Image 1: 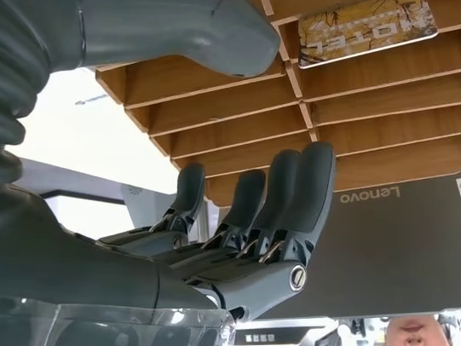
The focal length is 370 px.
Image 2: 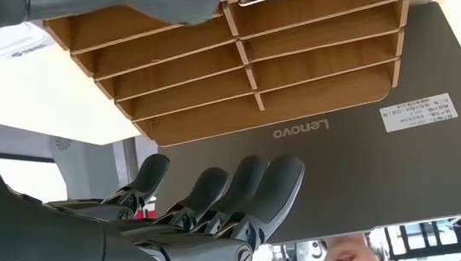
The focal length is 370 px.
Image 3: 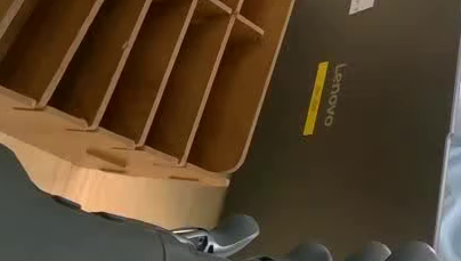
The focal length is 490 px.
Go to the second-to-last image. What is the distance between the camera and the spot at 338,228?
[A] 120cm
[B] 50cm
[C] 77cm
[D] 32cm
[D]
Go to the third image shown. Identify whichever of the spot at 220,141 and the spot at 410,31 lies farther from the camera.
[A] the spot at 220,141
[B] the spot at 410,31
[B]
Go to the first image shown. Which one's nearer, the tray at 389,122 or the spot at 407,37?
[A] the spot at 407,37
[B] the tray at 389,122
[A]
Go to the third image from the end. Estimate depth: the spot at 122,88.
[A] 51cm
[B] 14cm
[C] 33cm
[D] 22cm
[D]
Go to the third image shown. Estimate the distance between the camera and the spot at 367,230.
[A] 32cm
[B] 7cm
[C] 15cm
[A]
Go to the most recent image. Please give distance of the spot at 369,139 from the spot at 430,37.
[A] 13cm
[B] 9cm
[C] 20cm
[B]
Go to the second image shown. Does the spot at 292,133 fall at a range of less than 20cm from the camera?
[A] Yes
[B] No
[B]
